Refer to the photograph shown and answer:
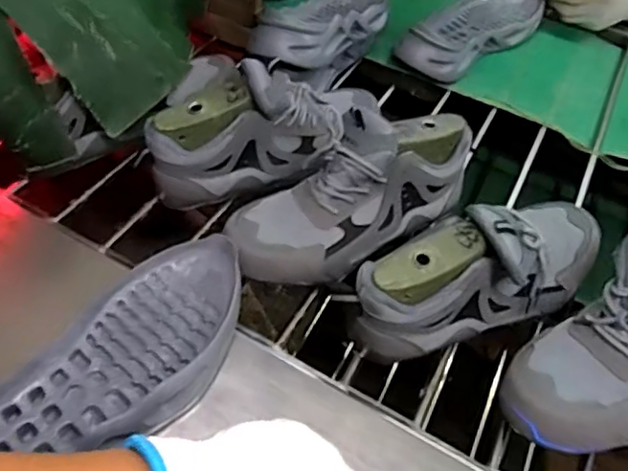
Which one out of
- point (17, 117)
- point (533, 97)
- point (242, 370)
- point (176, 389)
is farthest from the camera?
point (533, 97)

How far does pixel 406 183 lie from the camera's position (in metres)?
0.580

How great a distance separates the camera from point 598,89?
83.8 cm

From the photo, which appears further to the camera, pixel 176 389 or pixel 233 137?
pixel 233 137

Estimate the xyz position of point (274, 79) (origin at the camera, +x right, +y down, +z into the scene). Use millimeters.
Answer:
(-42, -165, 583)

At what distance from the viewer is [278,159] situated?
63.3 cm

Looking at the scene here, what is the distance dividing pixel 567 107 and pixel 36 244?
71.6 centimetres

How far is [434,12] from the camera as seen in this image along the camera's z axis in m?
0.888

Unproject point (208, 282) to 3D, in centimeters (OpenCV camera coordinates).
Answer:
(-9.6, 4.1, 52.2)

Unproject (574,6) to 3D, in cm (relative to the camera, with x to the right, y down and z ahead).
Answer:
(42.0, -37.1, 88.3)

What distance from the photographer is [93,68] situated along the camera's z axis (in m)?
0.569

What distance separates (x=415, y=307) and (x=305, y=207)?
0.152m

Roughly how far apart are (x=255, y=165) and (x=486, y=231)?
264 mm

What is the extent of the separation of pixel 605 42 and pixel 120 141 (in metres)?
0.783

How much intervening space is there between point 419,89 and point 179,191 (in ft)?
2.278

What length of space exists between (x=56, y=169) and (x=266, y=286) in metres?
0.343

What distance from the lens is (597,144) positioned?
766mm

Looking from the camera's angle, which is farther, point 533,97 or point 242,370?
point 533,97

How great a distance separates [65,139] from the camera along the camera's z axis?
60.3cm

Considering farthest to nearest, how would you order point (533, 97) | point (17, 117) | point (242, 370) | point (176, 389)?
point (533, 97)
point (17, 117)
point (242, 370)
point (176, 389)

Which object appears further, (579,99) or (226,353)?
(579,99)

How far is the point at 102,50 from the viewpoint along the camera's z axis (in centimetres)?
57.4

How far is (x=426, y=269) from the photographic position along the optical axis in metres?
0.477
